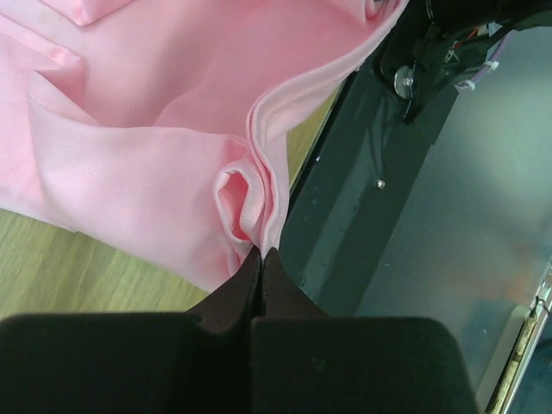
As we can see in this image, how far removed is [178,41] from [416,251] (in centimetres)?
31.2

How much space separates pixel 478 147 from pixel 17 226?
44.9 cm

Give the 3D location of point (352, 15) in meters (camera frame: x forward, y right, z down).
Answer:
(0.147, 0.032, -0.085)

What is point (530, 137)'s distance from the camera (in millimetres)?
456

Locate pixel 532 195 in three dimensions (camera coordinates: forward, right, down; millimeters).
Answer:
(488, 372, -23)

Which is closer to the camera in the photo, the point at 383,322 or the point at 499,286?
the point at 383,322

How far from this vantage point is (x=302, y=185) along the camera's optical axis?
28.9cm

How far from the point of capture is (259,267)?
0.115 m

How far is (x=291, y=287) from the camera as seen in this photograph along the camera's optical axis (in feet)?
0.313

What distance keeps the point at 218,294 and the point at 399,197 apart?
0.971ft

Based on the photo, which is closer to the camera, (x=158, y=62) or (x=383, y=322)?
(x=383, y=322)

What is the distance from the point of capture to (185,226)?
15.4cm

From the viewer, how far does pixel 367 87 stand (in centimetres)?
30.5

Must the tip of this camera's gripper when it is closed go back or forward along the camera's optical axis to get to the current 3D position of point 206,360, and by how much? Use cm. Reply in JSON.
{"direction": "back", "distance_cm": 10.2}

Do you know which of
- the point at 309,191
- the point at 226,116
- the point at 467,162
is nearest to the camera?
the point at 226,116

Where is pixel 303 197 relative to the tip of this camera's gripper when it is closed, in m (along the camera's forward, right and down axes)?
(0.143, 0.028, -0.031)

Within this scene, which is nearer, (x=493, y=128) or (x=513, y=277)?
(x=493, y=128)

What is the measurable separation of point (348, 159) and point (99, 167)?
21.5 centimetres

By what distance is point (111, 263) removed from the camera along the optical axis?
22.4 centimetres

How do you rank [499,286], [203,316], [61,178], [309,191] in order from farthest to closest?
1. [499,286]
2. [309,191]
3. [61,178]
4. [203,316]

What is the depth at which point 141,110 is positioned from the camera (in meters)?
0.212

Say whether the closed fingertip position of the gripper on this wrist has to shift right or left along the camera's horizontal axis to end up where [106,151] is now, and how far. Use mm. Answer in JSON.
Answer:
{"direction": "left", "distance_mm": 69}

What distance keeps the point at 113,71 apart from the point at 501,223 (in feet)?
1.611

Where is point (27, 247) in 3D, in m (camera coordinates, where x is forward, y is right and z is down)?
(0.198, -0.149, 0.022)

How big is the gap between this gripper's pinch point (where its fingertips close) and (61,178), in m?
0.097

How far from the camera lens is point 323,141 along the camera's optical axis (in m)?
0.292

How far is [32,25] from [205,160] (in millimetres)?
122
